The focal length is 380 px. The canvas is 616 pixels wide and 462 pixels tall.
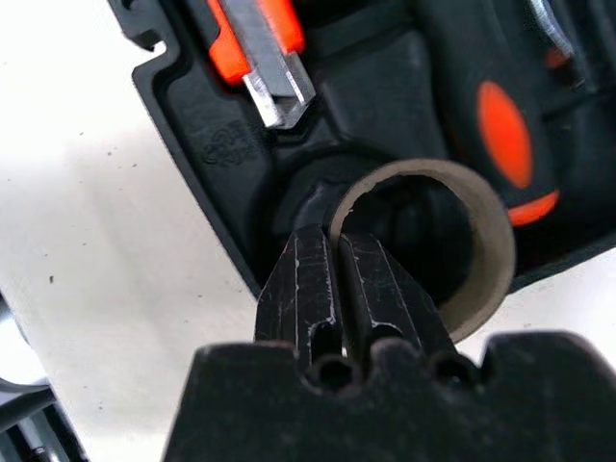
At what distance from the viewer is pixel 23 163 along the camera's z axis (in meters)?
0.14

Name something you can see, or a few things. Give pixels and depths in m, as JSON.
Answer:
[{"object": "tape roll", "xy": [434, 241], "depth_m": 0.120}]

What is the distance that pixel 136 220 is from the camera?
0.459ft

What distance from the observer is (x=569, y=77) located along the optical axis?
112 millimetres

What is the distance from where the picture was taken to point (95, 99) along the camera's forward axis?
137 mm

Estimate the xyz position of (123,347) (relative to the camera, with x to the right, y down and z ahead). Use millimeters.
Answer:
(-68, 45, 143)

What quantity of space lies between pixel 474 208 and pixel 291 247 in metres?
0.06

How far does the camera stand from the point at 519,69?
11.1cm

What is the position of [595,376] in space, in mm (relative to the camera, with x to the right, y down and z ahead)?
(43, 22, 55)

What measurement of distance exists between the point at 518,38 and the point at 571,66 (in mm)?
18

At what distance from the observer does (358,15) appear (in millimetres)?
120

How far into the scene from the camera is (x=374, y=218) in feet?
0.42

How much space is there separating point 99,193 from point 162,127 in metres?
0.04

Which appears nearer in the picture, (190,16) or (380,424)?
(380,424)

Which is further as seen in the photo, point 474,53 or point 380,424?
point 474,53

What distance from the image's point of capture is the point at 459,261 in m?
0.12

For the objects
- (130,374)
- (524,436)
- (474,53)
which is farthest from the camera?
(130,374)
